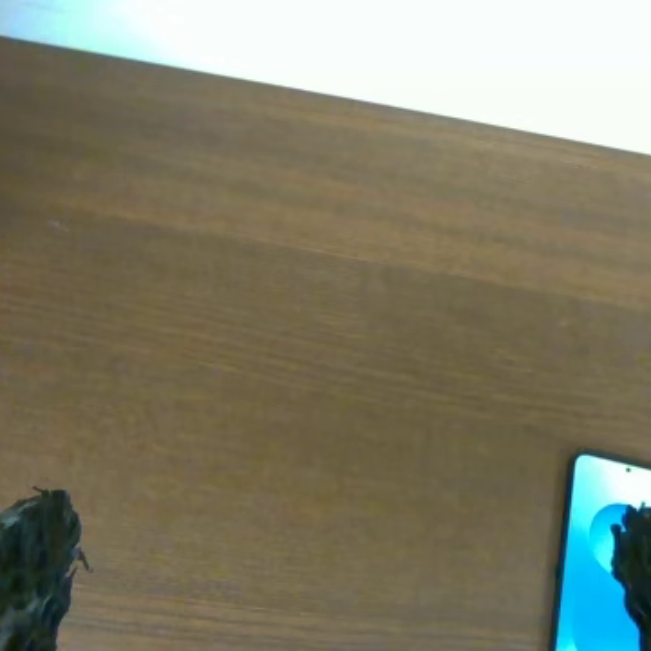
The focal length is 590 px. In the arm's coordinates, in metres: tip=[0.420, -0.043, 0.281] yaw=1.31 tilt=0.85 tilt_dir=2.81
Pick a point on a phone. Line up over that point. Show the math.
Phone: at (613, 485)
Where the gripper would land: (319, 561)
Offset right in the image ≈ 0.192 m
Offset up in the image ≈ 0.047 m
Image right, in the arm's axes = (cos(yaw), sin(yaw)) = (cos(1.31), sin(1.31)) = (0.258, 0.966)
Image up, in the arm's axes = (-sin(yaw), cos(yaw)) = (-0.966, 0.258)
Move = offset right · image right + offset up · image up = 0.192 · (0.258, 0.966) + 0.047 · (-0.966, 0.258) = (0.004, 0.198) m
Goal = tip + move = (0.420, -0.043) + (0.004, 0.198) = (0.424, 0.155) m
Distance to move = √(0.004² + 0.198²) = 0.198 m
Lined up before the move (within 0.02 m)? 0.198 ≥ 0.02, so no
